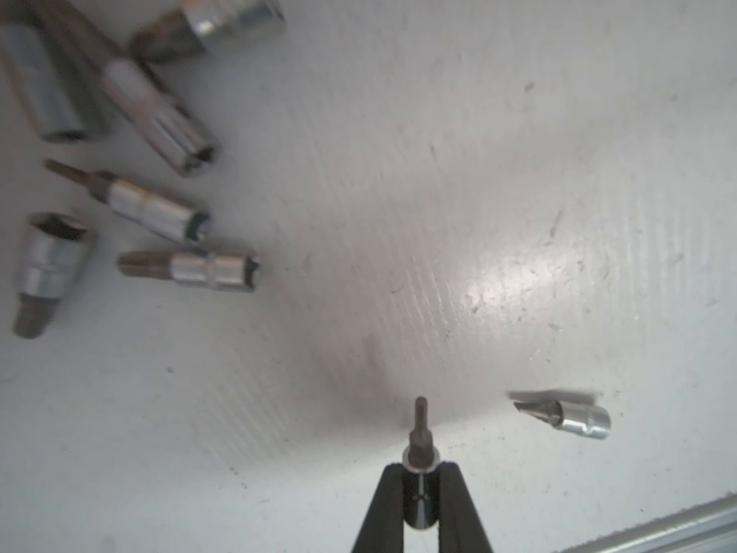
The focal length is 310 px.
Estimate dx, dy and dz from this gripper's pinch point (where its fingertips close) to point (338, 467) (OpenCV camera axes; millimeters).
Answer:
(-19, 12, 19)

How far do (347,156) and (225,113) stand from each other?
2.9 cm

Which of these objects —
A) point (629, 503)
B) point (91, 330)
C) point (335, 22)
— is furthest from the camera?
point (629, 503)

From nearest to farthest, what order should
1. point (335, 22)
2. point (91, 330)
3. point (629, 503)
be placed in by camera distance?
1. point (335, 22)
2. point (91, 330)
3. point (629, 503)

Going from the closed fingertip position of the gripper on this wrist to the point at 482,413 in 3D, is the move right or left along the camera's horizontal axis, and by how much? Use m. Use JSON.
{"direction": "right", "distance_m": 0.031}

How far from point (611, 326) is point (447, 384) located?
0.056 metres

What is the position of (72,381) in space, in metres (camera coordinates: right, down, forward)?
(-0.090, 0.030, 0.102)

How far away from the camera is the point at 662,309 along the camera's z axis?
0.298 ft

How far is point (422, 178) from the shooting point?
81mm

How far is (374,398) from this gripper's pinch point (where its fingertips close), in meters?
0.019

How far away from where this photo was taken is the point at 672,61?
0.233 ft

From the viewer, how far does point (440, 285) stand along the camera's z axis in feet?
0.294

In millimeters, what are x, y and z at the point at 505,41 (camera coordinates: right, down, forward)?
(32, -51, 71)

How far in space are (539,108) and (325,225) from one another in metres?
0.061

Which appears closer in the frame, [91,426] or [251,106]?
[251,106]

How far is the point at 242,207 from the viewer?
84mm

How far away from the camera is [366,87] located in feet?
0.246

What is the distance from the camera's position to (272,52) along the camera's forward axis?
0.241ft

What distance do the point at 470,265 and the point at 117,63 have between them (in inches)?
3.60

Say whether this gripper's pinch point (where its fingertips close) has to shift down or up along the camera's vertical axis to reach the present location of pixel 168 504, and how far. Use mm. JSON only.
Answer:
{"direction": "down", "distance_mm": 26}

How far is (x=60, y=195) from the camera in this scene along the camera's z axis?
0.085 meters

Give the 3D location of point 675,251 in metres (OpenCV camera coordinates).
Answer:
(0.092, -0.007, 0.085)

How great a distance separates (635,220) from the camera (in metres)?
0.083

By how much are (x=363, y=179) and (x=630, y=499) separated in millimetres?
161

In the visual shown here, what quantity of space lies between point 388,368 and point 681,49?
10.9 centimetres

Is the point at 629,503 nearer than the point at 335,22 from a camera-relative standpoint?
No
